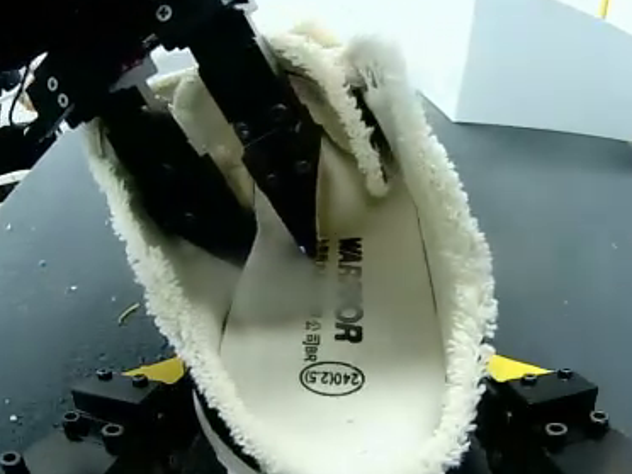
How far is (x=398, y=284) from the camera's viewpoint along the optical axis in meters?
0.11

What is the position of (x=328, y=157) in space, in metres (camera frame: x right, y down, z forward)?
(0.005, -0.030, 0.132)

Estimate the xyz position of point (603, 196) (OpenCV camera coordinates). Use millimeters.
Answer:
(230, -32, 218)

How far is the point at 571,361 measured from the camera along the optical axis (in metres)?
0.12

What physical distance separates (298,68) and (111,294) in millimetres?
124

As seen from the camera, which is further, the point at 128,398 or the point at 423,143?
the point at 423,143

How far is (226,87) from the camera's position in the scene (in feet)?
0.32

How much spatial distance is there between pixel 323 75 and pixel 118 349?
0.415 feet

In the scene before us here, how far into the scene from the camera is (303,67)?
10.8cm

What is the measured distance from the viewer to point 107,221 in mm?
182

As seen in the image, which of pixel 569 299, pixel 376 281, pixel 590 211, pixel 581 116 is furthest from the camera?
pixel 581 116

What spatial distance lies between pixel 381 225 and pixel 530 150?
22.8cm

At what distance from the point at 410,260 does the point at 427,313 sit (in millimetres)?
21

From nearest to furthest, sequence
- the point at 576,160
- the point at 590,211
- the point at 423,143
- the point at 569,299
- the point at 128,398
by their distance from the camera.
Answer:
the point at 128,398, the point at 423,143, the point at 569,299, the point at 590,211, the point at 576,160

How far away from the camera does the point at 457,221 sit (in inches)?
3.32

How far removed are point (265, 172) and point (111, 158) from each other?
5.3 cm

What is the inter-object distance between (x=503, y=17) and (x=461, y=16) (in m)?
0.04

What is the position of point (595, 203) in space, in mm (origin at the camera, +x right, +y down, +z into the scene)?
(210, -25, 209)

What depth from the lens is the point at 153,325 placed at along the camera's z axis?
0.13 meters

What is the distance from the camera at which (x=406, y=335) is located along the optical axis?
0.318 ft

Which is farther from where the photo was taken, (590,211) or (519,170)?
(519,170)

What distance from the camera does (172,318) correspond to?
88 millimetres

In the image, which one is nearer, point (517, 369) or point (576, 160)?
point (517, 369)
